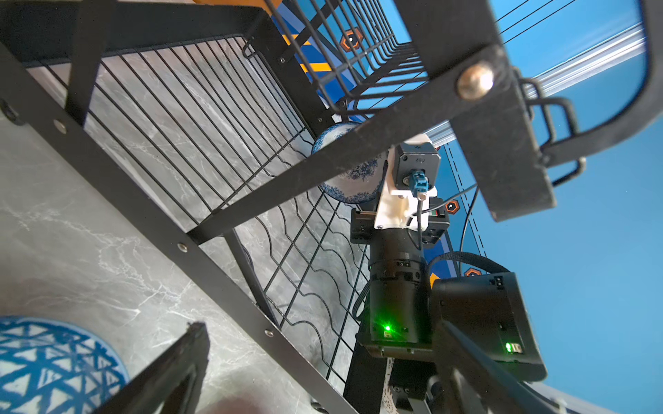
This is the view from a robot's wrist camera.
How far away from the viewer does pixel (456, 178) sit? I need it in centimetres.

71.8 centimetres

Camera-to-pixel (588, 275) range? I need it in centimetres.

51.7 centimetres

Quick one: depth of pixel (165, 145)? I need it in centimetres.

22.8 centimetres

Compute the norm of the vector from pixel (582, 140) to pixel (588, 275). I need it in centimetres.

70.7 centimetres

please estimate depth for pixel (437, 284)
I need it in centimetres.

19.5 centimetres

